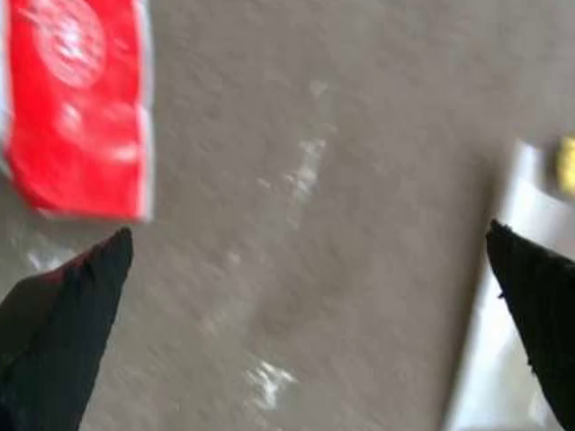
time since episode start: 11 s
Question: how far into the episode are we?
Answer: We're 11 s into the episode.

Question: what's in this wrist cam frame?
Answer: A blurry view of a scuffed brownish-grey surface with a red and white packet at the upper left, a pale object with a bit of yellow at the right, and dark gripper fingers at both lower sides.

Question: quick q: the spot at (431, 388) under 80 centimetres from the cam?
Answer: yes

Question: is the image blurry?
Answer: Yes, it's blurry.

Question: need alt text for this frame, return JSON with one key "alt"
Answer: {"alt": "Blurry gripper view of a red and white packet and a pale object on a scuffed brownish-grey surface"}

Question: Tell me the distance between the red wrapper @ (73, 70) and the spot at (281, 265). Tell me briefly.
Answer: Close to 19.2 centimetres.

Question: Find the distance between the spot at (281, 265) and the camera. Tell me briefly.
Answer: Estimated at 37.0 centimetres.

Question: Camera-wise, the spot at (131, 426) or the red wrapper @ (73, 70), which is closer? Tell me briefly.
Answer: Pretty sure it's the red wrapper @ (73, 70).

